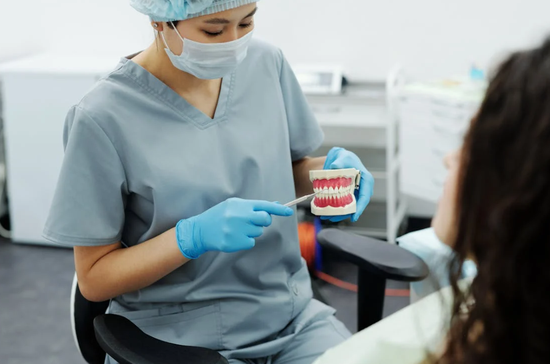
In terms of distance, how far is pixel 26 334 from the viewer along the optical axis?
2.69m

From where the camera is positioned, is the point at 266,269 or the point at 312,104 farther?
the point at 312,104

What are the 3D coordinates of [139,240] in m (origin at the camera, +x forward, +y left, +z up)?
(1.44, 0.30, -0.13)

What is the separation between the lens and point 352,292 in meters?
2.92

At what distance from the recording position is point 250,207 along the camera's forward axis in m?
1.31

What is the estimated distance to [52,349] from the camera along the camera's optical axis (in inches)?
102

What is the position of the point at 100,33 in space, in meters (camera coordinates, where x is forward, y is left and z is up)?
(3.73, 1.00, 0.85)

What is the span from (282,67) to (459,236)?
0.89 m

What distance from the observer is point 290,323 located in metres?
1.52

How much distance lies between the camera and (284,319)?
149 cm

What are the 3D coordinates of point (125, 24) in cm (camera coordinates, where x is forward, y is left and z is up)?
(367, 84, 89)

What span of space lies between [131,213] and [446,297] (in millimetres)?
684

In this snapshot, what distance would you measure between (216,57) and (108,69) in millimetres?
2007

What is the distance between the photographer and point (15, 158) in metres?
3.38

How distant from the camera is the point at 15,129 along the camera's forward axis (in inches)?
132

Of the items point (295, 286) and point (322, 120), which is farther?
point (322, 120)

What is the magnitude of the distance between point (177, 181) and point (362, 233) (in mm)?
2171

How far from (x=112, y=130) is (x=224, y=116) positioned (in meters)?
0.26

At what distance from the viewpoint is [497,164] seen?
0.76 m

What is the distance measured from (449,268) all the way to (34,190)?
2.89 m

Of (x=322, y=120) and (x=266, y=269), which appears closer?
(x=266, y=269)
